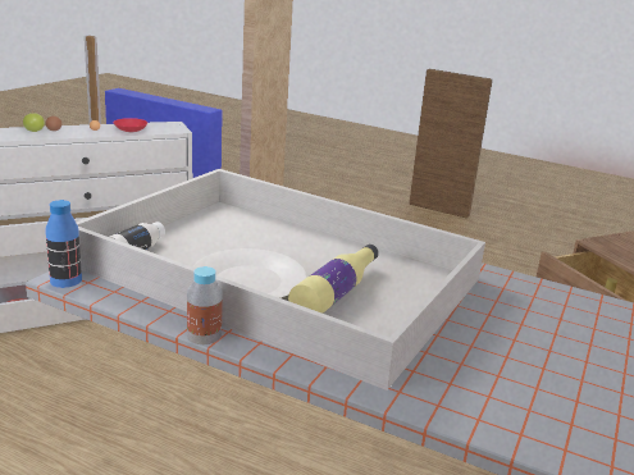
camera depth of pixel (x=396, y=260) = 126 cm.
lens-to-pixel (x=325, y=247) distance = 130 cm.
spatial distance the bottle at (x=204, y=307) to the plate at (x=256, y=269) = 24 cm.
